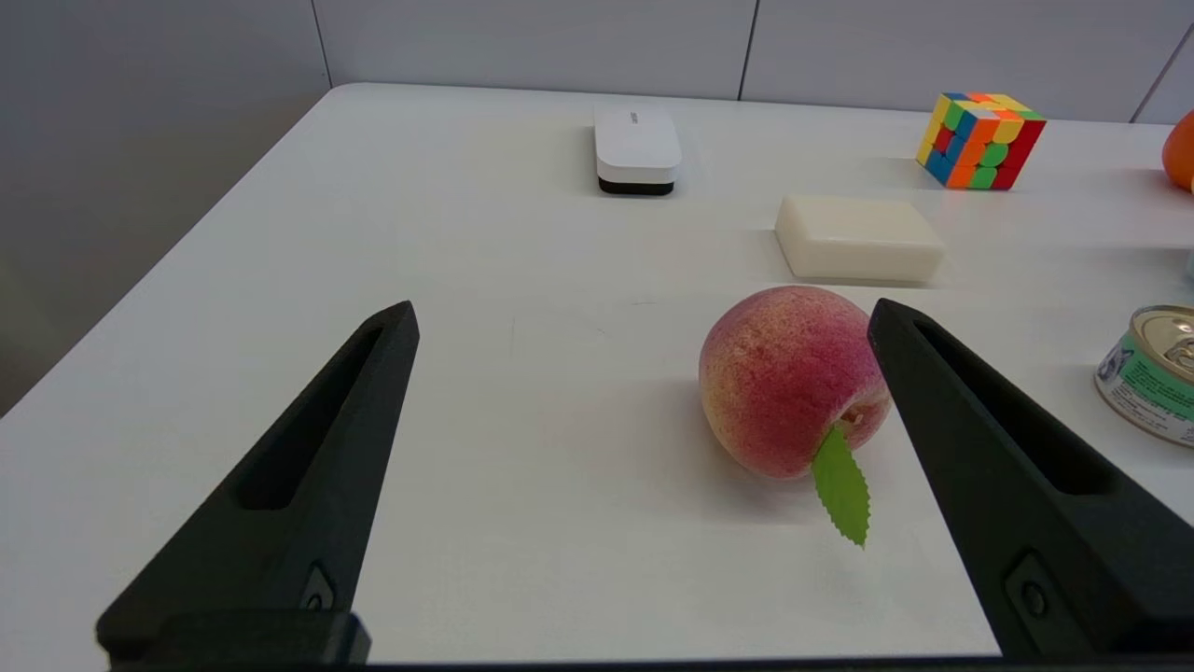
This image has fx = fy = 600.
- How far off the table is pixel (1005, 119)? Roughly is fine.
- Roughly 5 cm.
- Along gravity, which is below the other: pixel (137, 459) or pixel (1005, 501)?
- Pixel (137, 459).
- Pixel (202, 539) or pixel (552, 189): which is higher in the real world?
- Pixel (202, 539).
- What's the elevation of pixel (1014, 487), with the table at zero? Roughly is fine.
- Roughly 14 cm.
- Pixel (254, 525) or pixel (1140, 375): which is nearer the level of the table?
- Pixel (1140, 375).
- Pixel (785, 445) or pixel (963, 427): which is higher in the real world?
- Pixel (963, 427).
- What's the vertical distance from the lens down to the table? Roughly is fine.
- Roughly 20 cm.
